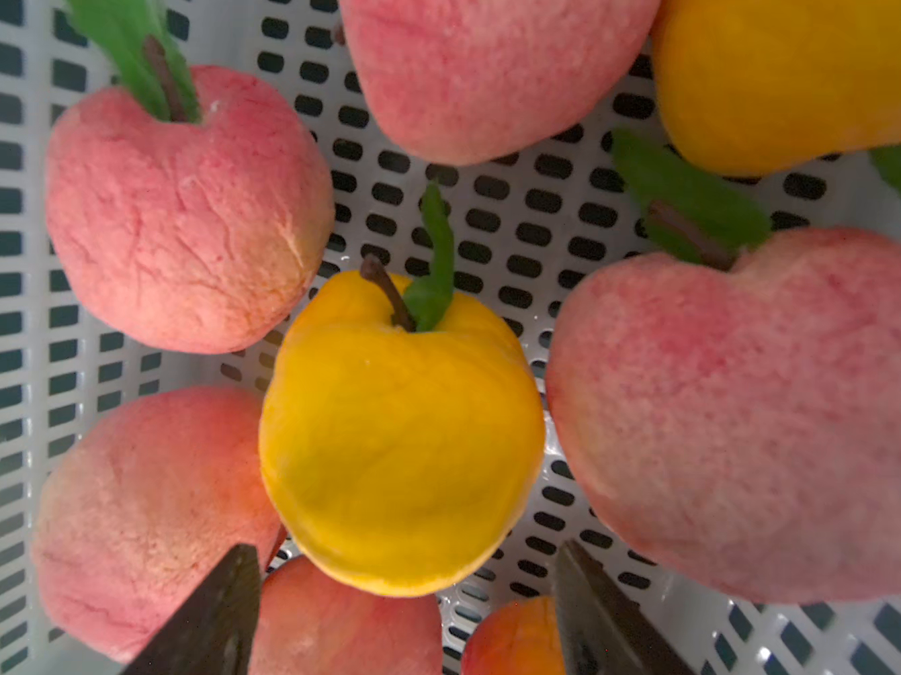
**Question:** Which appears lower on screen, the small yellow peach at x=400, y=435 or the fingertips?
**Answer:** The fingertips.

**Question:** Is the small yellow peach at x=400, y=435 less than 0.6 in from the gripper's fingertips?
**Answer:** No.

